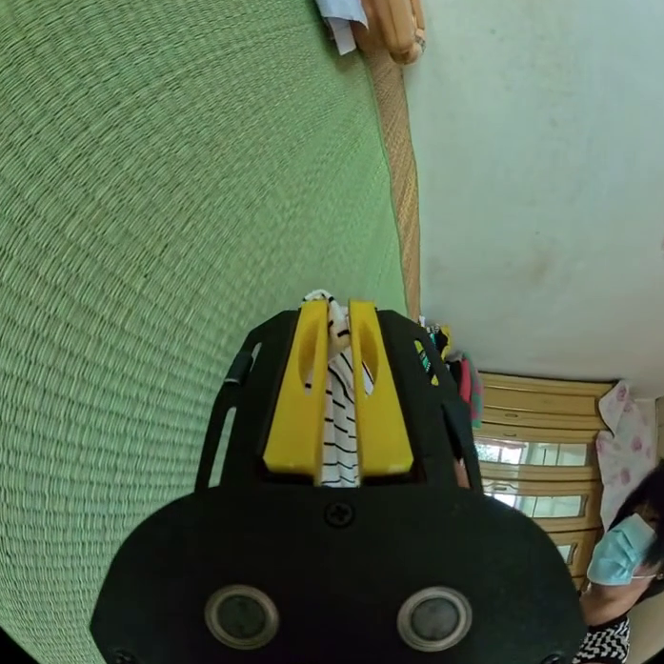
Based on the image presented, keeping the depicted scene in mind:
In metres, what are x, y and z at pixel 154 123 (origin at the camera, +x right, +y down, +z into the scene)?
(-0.087, -0.098, 0.088)

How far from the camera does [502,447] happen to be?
1.74m

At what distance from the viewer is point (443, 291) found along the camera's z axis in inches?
51.07

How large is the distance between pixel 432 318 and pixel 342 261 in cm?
133.5

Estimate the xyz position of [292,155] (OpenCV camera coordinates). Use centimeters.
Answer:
(-3.5, -15.0, 20.0)

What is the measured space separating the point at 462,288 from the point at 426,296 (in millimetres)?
204

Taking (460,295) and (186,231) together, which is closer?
(186,231)

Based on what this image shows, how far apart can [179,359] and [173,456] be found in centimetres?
5.8

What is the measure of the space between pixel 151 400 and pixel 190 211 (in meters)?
0.10

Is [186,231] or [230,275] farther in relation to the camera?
[230,275]

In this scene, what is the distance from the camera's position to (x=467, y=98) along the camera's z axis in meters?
0.50

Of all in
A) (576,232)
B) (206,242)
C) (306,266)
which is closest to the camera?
(206,242)

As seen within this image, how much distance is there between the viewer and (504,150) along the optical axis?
58.8cm

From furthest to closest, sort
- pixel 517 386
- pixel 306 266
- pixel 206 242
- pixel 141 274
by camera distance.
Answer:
1. pixel 517 386
2. pixel 306 266
3. pixel 206 242
4. pixel 141 274

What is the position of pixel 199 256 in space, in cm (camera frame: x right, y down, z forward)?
(-7.5, -4.1, 13.7)

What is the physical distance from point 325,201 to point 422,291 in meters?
1.17

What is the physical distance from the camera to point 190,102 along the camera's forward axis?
10.0cm

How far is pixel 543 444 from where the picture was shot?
1.62 metres

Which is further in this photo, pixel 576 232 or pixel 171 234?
pixel 576 232

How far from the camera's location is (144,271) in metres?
0.11

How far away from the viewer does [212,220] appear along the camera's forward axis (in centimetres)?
14.0

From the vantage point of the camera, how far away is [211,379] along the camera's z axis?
15.9 cm

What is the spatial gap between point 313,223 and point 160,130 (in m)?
0.17
